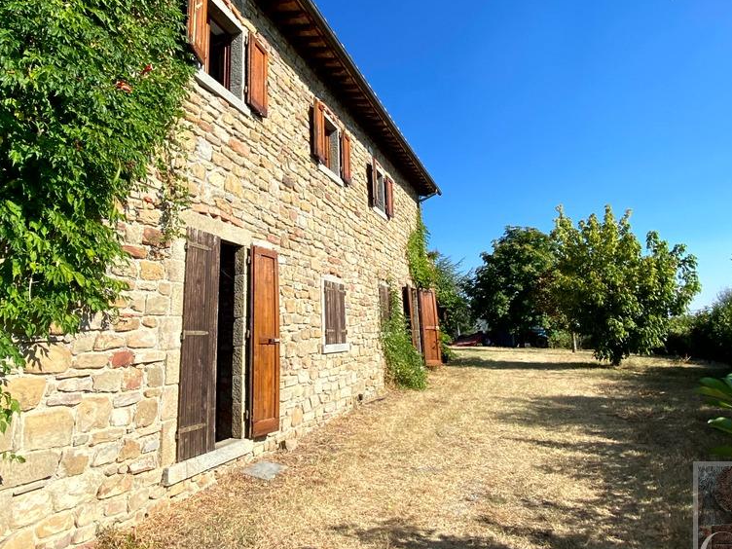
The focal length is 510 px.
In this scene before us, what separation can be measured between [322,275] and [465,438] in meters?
2.95

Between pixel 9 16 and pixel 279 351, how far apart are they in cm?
422

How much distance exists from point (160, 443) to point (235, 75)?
409 centimetres

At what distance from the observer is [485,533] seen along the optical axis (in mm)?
4111

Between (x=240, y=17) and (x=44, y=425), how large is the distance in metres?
4.87

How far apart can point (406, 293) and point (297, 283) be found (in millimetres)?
6096

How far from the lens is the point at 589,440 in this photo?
6924 mm

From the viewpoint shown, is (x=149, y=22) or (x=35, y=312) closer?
(x=35, y=312)

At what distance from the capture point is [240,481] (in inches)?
197

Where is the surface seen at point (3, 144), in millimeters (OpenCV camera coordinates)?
(-2142, -767, 2736)

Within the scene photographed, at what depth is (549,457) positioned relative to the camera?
614 cm

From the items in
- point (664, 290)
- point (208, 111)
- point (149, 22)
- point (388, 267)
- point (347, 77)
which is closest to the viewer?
point (149, 22)

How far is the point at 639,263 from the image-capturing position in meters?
15.3

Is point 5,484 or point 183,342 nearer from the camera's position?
point 5,484

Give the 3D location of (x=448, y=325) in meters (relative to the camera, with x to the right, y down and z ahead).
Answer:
(4.14, 2.54, 27.43)

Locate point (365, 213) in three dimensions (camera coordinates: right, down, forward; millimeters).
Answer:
(-59, -1261, 10168)

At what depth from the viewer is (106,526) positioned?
3.67 meters

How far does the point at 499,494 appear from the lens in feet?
16.3

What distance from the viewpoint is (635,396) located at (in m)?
10.4

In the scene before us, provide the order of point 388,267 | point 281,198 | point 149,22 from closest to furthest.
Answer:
1. point 149,22
2. point 281,198
3. point 388,267

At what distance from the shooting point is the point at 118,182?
348cm

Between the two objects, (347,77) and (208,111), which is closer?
(208,111)

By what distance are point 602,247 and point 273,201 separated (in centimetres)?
1221
